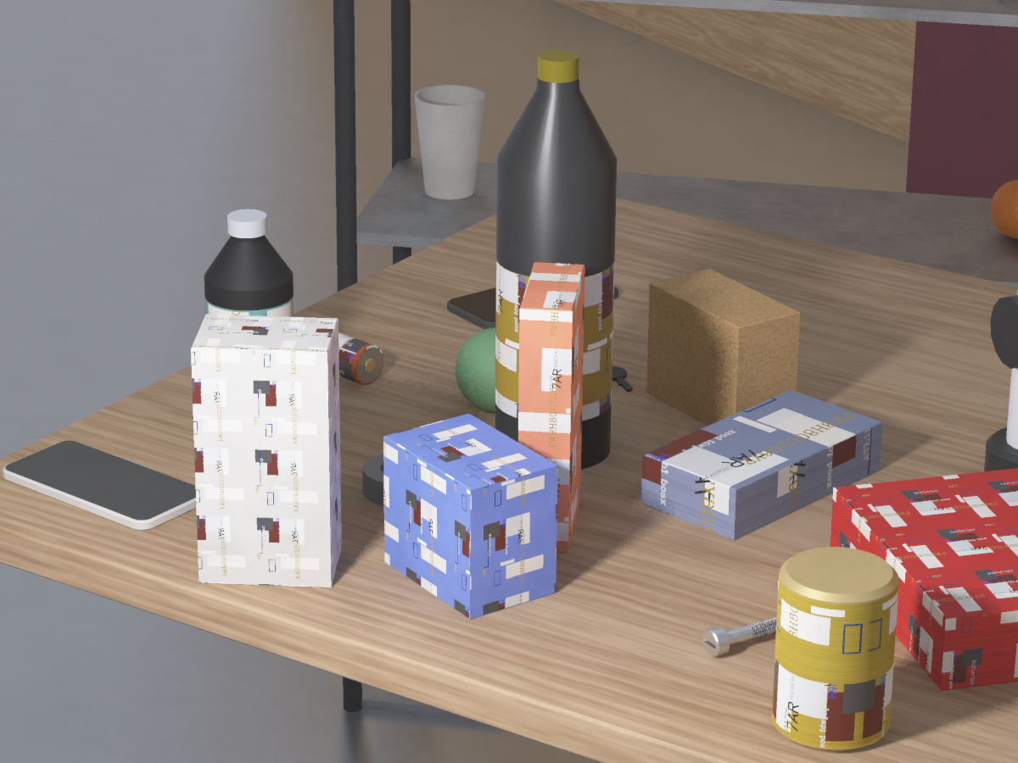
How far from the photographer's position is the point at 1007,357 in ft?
7.255

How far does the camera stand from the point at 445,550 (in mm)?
2058

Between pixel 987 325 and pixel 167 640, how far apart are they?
137.7 cm

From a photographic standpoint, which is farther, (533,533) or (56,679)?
(56,679)

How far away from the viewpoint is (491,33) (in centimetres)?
600.5

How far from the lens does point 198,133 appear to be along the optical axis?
17.726ft

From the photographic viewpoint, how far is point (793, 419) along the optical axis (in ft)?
7.447

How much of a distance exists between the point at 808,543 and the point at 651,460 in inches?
5.14

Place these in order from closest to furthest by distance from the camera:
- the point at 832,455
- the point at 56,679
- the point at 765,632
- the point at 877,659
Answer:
the point at 877,659
the point at 765,632
the point at 832,455
the point at 56,679

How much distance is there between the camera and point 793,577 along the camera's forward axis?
1.868 m

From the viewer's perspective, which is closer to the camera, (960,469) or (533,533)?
(533,533)

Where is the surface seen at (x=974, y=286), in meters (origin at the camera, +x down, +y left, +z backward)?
(-0.083, -0.405, -2.645)

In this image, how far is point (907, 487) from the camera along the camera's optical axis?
212.7 centimetres

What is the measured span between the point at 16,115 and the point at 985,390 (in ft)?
10.989

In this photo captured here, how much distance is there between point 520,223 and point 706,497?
0.241 m

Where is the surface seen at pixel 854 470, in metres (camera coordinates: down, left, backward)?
(0.067, -0.257, -2.258)

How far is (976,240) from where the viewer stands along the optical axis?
3.235 metres
